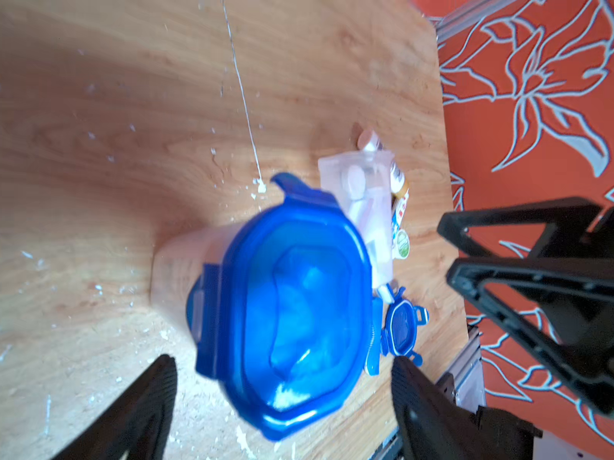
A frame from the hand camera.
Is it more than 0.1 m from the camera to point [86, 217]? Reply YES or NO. YES
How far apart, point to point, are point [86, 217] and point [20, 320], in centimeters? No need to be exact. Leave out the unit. 6
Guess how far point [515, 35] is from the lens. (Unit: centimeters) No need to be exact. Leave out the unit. 60
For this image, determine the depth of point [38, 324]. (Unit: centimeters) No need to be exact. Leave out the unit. 15
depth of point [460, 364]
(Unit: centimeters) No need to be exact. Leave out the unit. 61
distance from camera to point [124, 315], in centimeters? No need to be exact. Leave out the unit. 18
